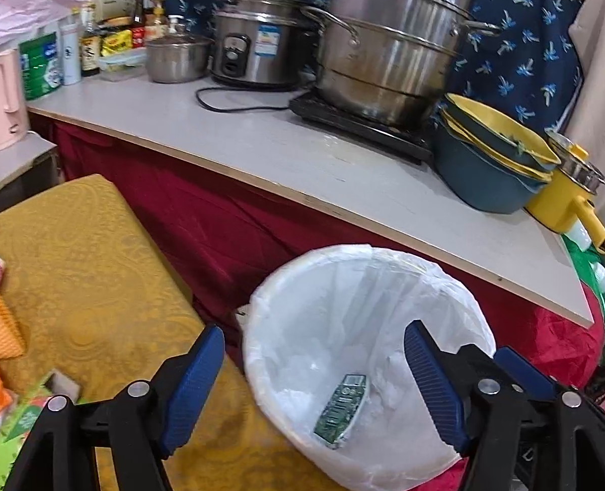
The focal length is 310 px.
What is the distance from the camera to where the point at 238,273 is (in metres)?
0.721

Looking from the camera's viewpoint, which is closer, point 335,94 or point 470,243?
point 470,243

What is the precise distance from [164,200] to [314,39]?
21.08 inches

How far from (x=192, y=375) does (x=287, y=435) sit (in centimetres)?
14.9

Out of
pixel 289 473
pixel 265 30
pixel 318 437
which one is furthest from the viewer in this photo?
pixel 265 30

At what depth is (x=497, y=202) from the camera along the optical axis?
438 millimetres

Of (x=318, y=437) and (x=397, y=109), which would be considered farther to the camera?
(x=397, y=109)

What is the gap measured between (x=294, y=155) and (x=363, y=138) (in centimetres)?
17.7

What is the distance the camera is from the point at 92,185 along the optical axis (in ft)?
1.244

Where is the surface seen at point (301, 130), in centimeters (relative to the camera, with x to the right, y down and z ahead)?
(-0.2, -20.8, 53.7)

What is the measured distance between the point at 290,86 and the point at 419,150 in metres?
0.401

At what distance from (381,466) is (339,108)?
1.811 feet

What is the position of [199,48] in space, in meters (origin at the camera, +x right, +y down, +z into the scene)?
(-0.261, -0.490, 0.631)

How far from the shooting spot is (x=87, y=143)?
608 millimetres

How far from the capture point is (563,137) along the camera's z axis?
0.470 meters

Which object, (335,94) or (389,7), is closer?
(389,7)

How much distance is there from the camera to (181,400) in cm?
7.7

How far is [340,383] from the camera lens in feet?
1.483

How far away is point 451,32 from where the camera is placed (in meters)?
0.381

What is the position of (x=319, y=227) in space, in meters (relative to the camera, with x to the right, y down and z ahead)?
(0.029, -0.031, 0.524)

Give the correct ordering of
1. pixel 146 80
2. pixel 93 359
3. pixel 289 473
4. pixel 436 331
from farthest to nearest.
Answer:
1. pixel 146 80
2. pixel 436 331
3. pixel 93 359
4. pixel 289 473

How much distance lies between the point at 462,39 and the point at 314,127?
0.335 m

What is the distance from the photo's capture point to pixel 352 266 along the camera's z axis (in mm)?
356
